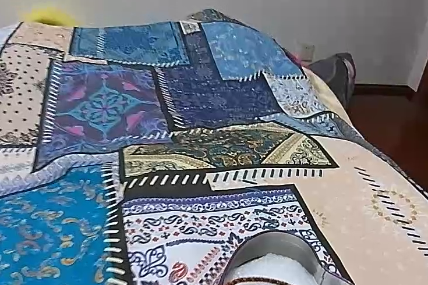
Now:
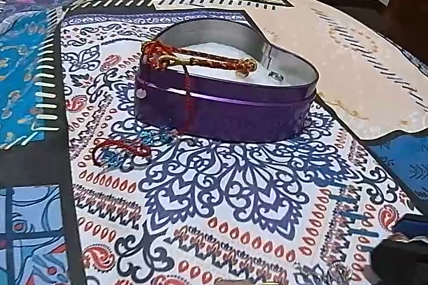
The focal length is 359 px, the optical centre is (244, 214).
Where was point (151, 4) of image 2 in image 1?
[206, 181]
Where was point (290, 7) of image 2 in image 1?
[335, 168]
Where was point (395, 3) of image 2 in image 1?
[423, 88]
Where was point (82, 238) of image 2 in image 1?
out of view
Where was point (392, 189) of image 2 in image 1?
out of view
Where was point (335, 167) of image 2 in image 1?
out of view
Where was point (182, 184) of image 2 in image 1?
out of view
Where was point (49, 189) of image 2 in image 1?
out of view
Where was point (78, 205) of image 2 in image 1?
out of view
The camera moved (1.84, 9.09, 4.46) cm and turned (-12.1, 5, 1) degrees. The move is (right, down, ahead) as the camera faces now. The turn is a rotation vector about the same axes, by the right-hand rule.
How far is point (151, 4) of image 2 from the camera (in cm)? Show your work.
Same point in image 1: (206, 181)
Lens distortion: too large to triangulate
Depth by eye ≈ 28.2 cm
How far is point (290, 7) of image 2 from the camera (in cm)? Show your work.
Same point in image 1: (335, 168)
Lens distortion: too large to triangulate
Depth by eye ≈ 34.8 cm
